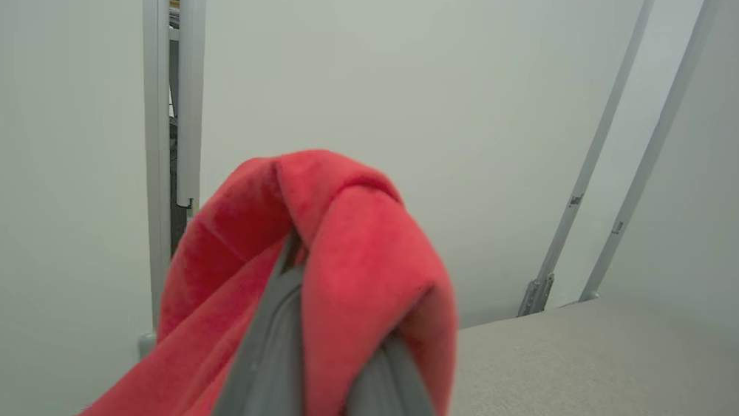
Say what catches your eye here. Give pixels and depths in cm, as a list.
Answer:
- seat (594, 381): 54.7 cm

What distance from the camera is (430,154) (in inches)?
30.16

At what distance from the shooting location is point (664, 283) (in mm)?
952

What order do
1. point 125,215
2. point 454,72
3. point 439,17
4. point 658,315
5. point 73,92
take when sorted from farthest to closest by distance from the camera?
point 658,315, point 454,72, point 439,17, point 125,215, point 73,92

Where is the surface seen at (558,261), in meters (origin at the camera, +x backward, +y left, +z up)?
(-1.201, -0.590, -0.169)

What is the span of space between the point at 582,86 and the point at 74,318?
46.49 inches

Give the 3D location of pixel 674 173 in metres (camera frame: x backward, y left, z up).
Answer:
(-0.911, -0.722, 0.083)

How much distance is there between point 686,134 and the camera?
0.881 m

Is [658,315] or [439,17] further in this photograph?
[658,315]

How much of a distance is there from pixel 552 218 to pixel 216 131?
0.989 metres

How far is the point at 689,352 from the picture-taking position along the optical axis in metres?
0.678

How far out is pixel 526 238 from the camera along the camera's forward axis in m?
1.105

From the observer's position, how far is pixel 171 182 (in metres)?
0.524

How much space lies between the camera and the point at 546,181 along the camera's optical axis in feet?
3.374

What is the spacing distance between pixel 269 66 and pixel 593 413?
64.4cm

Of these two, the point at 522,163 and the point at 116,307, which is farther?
the point at 522,163

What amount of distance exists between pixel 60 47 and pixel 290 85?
30.2cm

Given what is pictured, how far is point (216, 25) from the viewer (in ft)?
1.531
